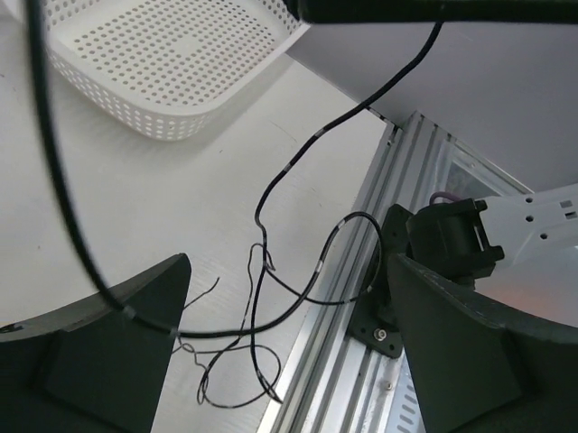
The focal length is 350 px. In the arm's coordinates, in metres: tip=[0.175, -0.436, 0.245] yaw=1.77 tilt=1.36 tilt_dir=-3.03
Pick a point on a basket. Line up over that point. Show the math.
Basket: at (163, 65)
Where the gripper would land: (193, 341)
Error right in the picture ≈ -0.075 m
Error up in the picture ≈ 0.334 m
Picture right, in the arm's axes = (cos(yaw), sin(yaw)) = (cos(1.77), sin(1.77)) = (-0.198, 0.980)
Picture up, in the arm's axes = (-sin(yaw), cos(yaw)) = (-0.980, -0.198)
Move = error right × picture right + error up × picture up = -0.075 × (-0.198, 0.980) + 0.334 × (-0.980, -0.198) = (-0.312, -0.140) m
Goal = tip + move = (0.175, -0.436) + (-0.312, -0.140) = (-0.137, -0.576) m
Distance to move = √((-0.312)² + (-0.140)²) = 0.342 m
Lined up already (within 0.02 m)? 0.342 ≥ 0.02, so no
